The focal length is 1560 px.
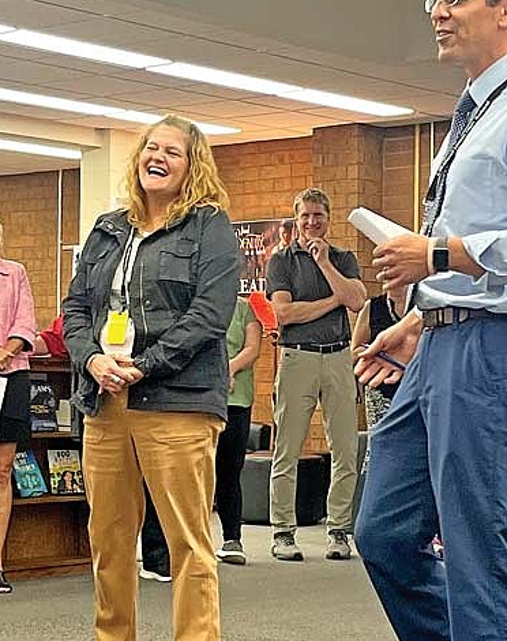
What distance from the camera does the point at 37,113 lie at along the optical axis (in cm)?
1204

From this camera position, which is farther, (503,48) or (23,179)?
(23,179)

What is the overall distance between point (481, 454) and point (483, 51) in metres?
0.78

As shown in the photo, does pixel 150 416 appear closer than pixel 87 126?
Yes

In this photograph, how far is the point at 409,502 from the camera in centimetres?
305

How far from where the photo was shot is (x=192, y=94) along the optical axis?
11115mm

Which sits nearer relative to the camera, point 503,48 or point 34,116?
point 503,48

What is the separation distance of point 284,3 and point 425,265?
6.55 metres

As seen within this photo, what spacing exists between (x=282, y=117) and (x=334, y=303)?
456 cm

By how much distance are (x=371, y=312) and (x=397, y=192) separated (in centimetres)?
551

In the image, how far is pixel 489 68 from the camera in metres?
3.03

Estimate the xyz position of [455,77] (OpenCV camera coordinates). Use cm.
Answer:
(133, -159, 1028)

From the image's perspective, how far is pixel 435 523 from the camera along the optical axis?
3.07 metres

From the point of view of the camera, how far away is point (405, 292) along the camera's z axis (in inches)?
121

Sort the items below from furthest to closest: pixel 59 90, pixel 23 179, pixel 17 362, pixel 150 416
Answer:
pixel 23 179 > pixel 59 90 > pixel 17 362 > pixel 150 416

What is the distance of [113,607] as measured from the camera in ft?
13.8

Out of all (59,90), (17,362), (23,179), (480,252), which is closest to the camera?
(480,252)

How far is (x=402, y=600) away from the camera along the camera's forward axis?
3138mm

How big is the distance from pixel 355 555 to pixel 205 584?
402cm

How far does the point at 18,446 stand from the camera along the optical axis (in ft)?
23.1

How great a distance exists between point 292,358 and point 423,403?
16.0 ft

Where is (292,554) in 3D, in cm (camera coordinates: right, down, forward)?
(19, 116, 777)

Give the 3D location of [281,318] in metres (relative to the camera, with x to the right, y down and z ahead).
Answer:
(0.14, -0.01, 7.85)
